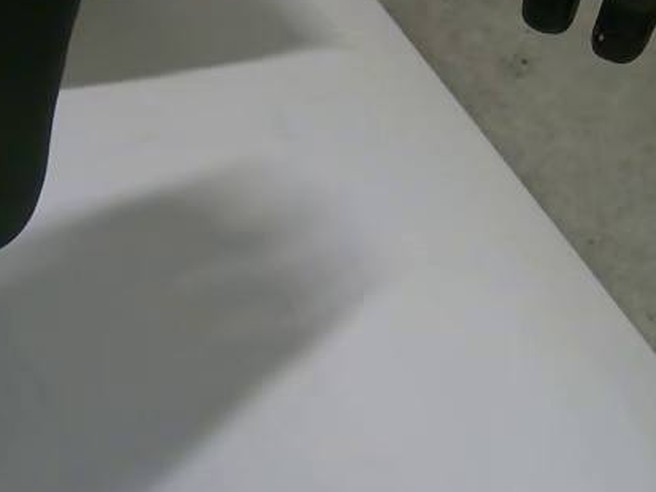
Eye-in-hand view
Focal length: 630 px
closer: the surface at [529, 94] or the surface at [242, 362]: The surface at [242, 362].
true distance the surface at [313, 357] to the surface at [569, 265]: 40.7 centimeters.
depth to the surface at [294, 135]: 35.6 centimeters.
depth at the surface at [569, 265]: 59.3 centimeters.
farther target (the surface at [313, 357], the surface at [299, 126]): The surface at [299, 126].
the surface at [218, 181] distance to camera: 28.3 centimeters.
